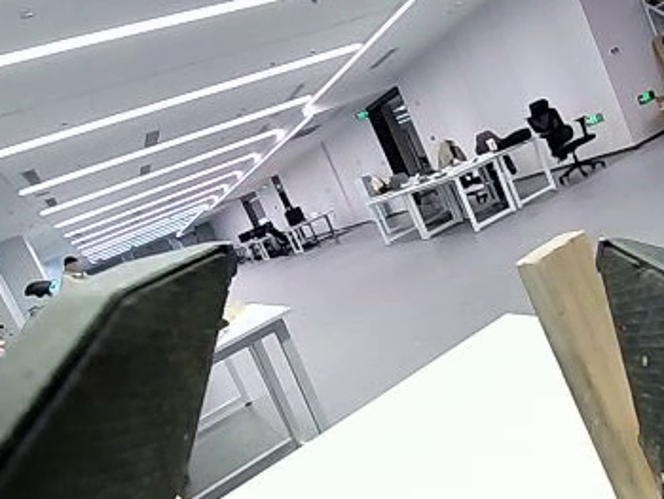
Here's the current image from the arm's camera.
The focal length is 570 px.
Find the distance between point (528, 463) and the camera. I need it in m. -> 0.515 metres
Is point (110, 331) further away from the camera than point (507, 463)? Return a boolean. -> false
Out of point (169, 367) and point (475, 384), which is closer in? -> point (169, 367)
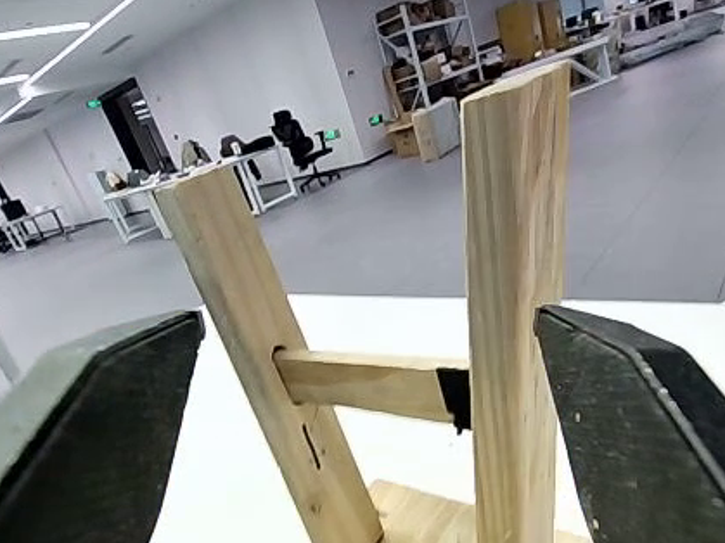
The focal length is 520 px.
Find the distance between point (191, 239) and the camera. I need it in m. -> 0.197 metres
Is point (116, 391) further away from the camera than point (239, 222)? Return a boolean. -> false
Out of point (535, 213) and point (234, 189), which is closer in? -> point (535, 213)
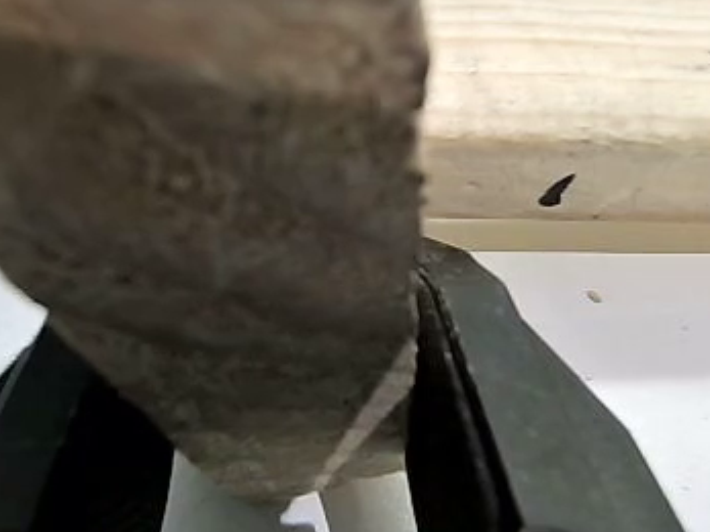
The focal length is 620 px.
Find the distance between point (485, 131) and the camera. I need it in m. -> 0.093 metres
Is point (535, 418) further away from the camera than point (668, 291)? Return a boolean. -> false
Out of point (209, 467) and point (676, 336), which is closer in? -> point (209, 467)
